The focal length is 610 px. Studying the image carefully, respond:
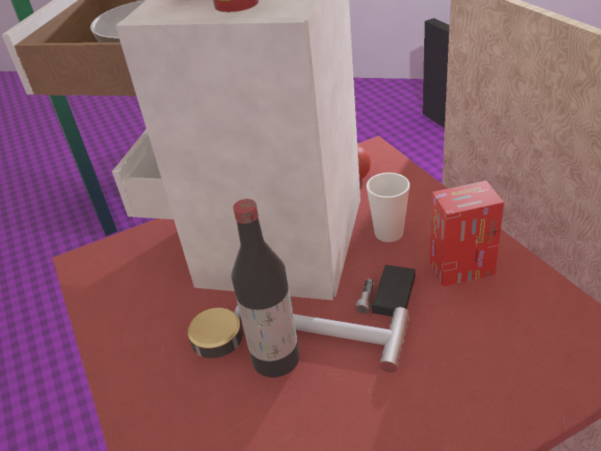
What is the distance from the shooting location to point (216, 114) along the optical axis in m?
0.861

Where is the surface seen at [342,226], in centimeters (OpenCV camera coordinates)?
(7.3, 0.2, 107.4)

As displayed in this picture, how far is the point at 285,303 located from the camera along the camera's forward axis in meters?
0.862

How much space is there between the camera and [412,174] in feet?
4.305

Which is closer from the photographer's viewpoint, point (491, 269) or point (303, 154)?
point (303, 154)

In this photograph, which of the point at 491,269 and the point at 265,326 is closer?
the point at 265,326

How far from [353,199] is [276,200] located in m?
0.280

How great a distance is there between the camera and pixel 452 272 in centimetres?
102.9

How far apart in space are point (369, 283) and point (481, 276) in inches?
7.61

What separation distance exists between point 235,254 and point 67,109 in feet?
5.581

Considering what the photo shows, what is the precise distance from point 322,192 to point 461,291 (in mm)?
312

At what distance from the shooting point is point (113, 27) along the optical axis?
1.016m

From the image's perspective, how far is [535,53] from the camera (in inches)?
46.71

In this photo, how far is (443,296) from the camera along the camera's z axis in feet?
3.373

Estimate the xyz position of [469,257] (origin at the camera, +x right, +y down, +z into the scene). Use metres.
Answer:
(0.280, 0.053, 1.015)

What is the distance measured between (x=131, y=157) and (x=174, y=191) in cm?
13.1

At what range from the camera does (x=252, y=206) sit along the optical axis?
30.53 inches

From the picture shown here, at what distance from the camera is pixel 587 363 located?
0.894 m

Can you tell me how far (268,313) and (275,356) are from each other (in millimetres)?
91

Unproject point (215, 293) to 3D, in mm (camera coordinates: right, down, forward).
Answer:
(-151, 121, 1094)
